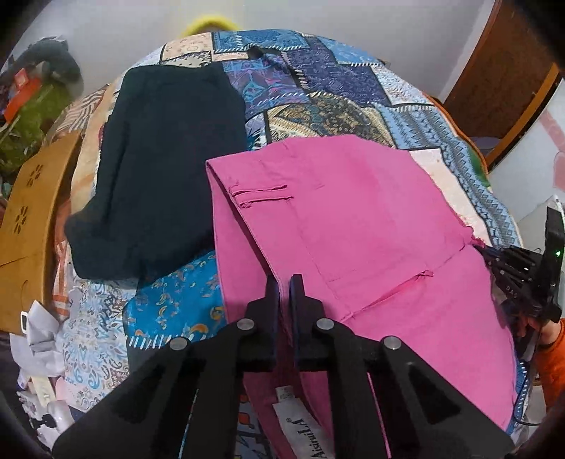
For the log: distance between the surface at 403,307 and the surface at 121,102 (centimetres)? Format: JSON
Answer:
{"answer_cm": 40.0}
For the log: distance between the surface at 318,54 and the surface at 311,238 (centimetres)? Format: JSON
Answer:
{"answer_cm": 50.2}
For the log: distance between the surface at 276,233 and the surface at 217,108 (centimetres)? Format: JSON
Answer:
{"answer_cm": 20.3}
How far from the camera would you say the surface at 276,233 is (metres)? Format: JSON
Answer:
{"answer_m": 0.149}
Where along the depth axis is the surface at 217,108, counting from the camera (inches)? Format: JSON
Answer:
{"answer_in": 9.6}
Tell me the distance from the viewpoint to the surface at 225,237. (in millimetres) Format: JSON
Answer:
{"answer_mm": 145}
